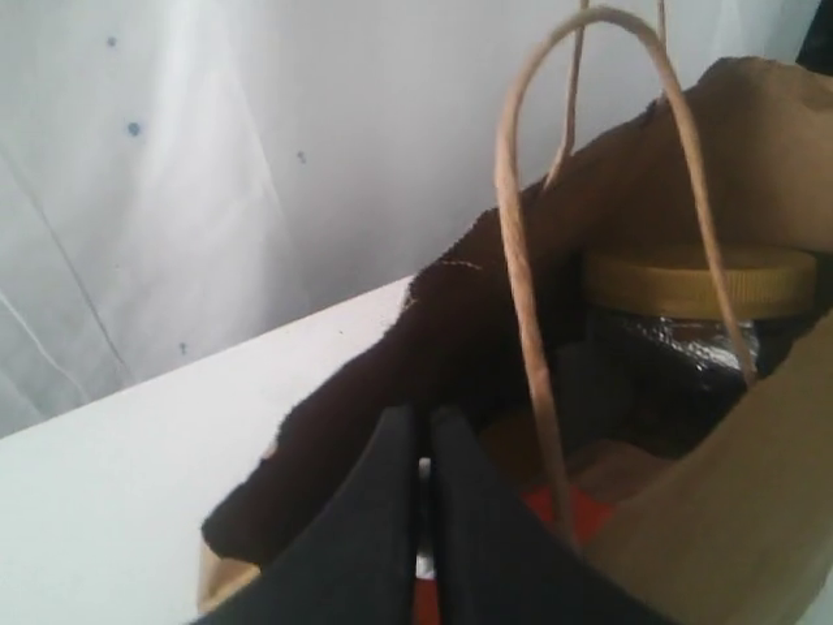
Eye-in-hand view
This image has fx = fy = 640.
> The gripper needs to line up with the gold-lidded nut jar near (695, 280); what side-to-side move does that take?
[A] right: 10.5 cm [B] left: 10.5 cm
A
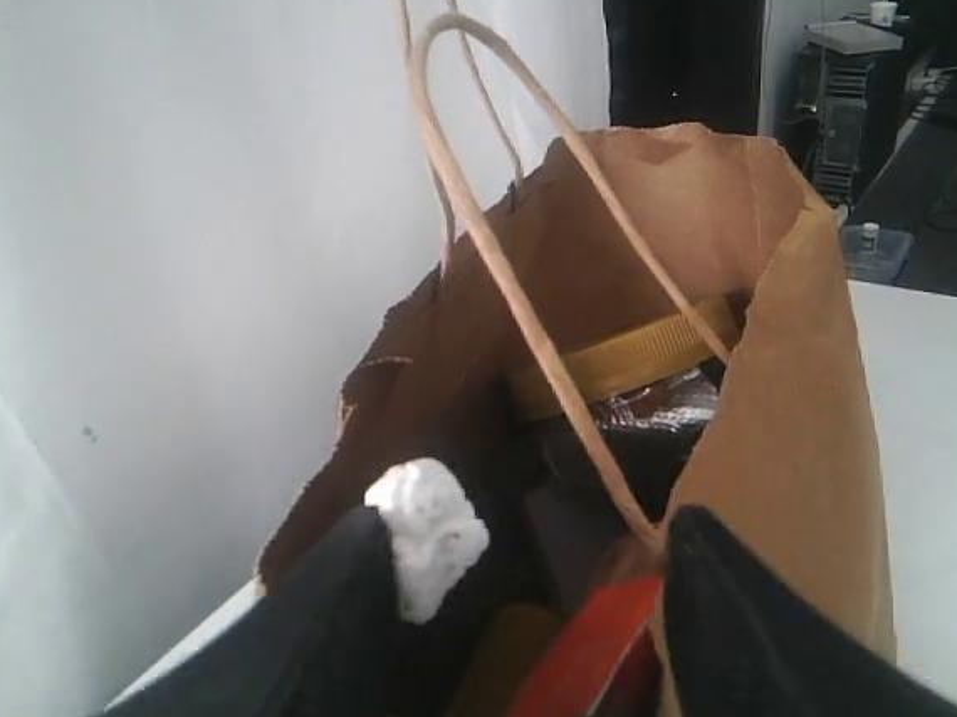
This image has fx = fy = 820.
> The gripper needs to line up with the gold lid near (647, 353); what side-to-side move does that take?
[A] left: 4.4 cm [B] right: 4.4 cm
B
